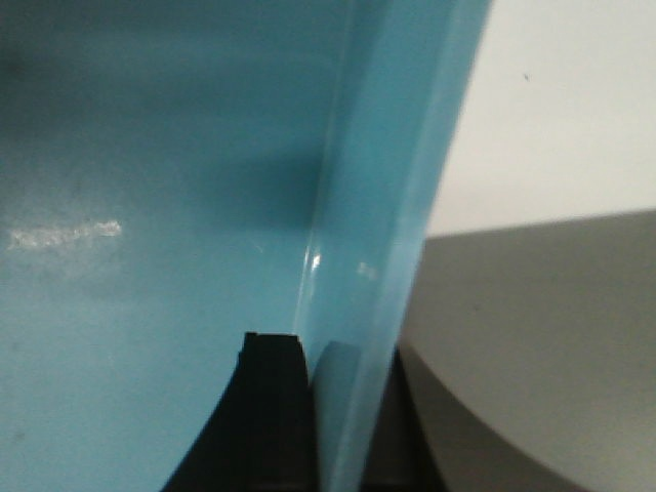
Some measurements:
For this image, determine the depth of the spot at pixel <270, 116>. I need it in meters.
Somewhere near 0.16m.
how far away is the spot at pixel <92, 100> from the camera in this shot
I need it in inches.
It's 6in away.
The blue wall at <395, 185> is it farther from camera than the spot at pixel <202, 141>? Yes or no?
no
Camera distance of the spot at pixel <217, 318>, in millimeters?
174mm, roughly.
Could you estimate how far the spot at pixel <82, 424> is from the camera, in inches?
The camera is 7in from the spot at pixel <82, 424>.
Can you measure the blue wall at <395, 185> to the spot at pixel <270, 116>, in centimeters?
The distance is about 8cm.
